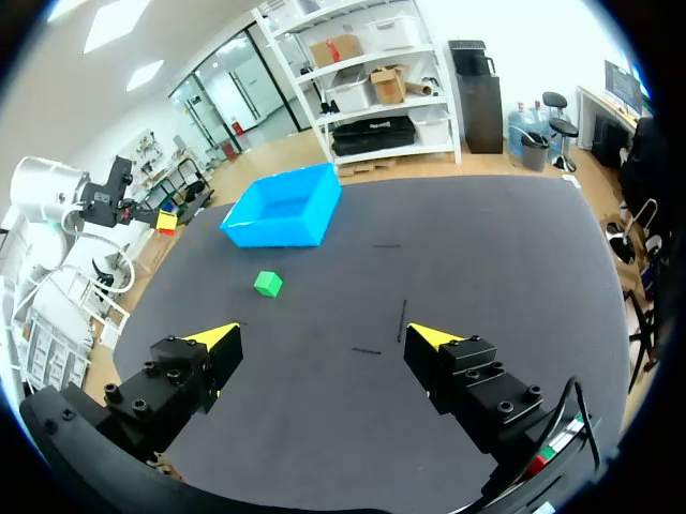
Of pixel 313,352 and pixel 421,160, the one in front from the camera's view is pixel 313,352.
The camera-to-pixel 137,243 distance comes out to 278 centimetres.
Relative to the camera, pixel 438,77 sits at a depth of 130 centimetres.
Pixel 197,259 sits 55 centimetres from the camera.
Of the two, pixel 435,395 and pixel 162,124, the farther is pixel 162,124.
